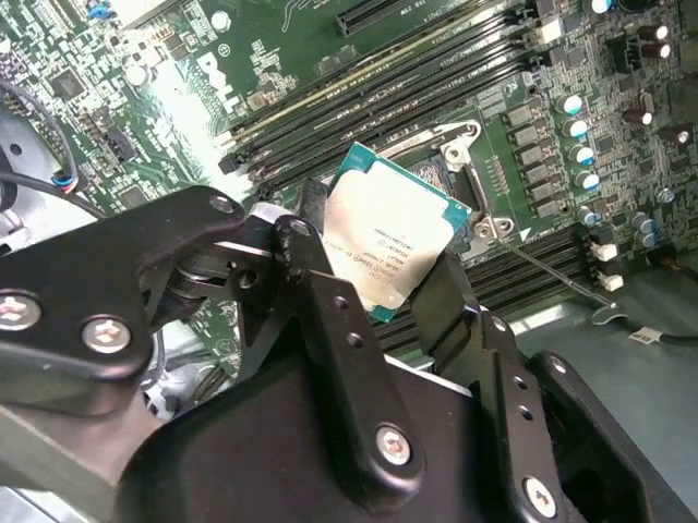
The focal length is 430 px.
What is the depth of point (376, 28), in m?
0.19
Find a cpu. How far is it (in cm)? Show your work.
Location: (397, 234)
Endpoints: (325, 205), (431, 267)
Apparent size = √((431 - 325)² + (267 - 205)²) = 123 px
Actual size ≈ 4.2 cm
Distance from the camera = focal length × actual size / apparent size = 430 × 4.2 / 123 = 14.7 cm
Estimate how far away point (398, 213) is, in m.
0.14
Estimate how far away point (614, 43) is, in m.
0.19
